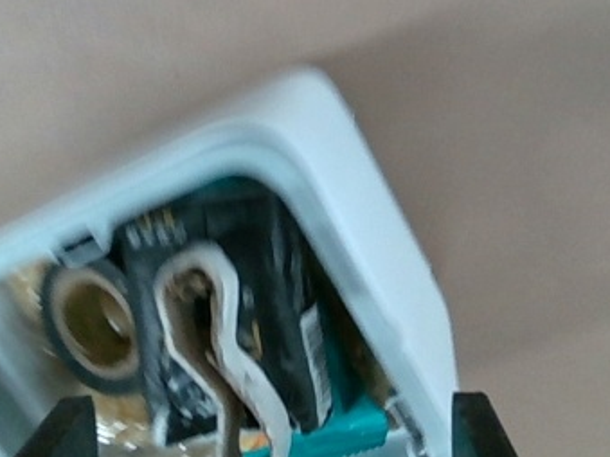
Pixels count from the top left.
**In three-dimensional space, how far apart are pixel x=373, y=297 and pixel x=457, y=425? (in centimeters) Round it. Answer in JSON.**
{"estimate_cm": 6}

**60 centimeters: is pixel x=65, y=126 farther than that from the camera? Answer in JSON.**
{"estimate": false}

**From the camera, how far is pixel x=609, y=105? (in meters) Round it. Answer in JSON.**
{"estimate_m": 0.28}

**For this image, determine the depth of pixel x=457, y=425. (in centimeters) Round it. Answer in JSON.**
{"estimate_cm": 15}

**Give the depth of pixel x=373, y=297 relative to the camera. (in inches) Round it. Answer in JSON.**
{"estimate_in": 8}

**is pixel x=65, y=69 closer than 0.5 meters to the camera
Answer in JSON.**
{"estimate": true}

